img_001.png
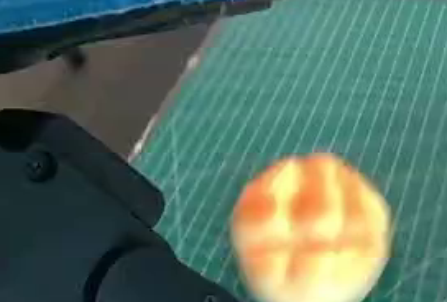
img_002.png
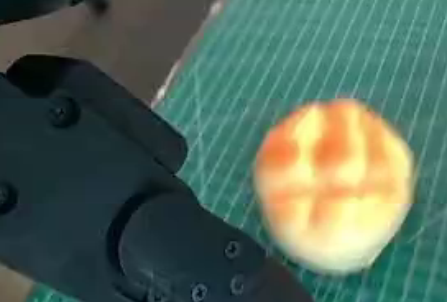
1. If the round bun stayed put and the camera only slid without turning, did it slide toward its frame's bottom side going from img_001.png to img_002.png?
yes
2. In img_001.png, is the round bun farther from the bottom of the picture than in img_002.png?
no
